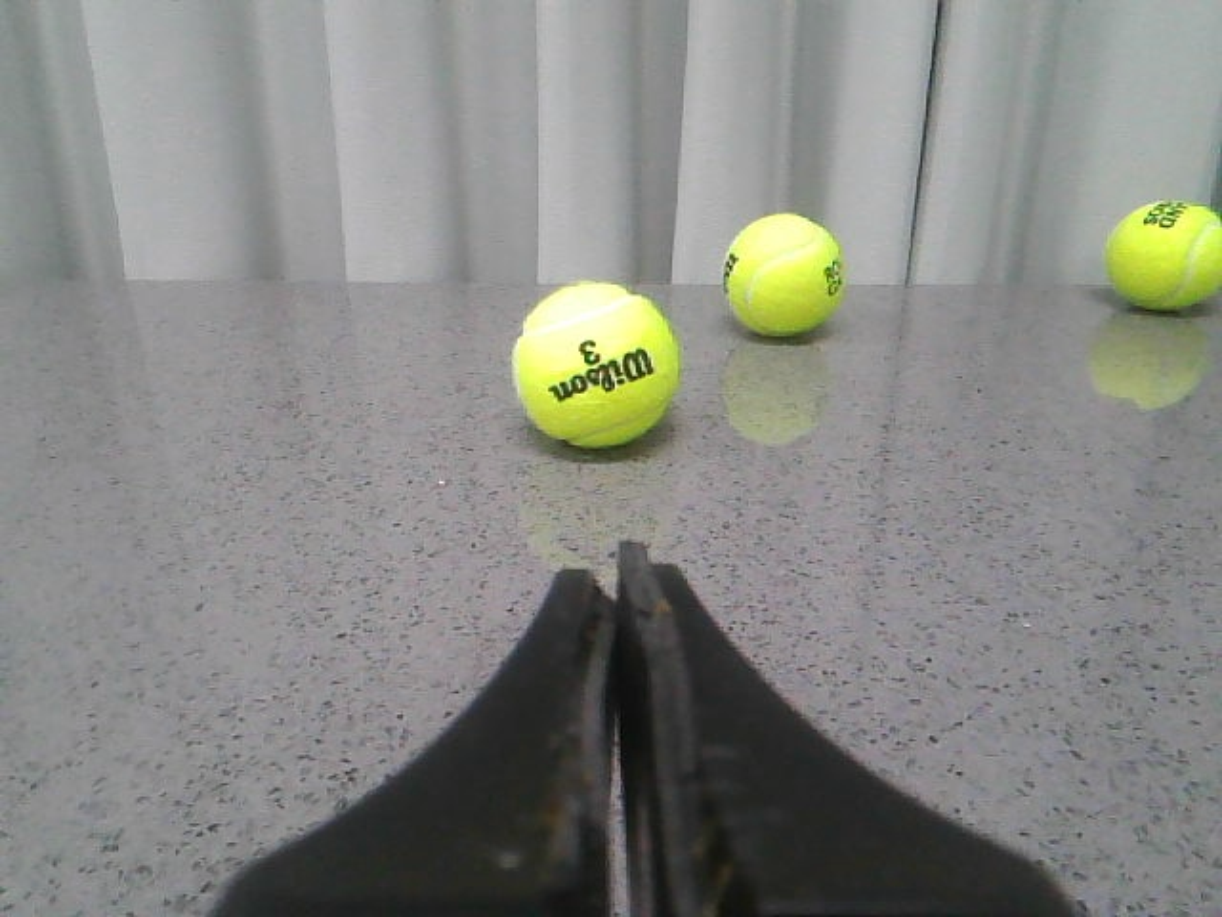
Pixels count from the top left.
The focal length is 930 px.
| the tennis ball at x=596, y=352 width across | 69 mm |
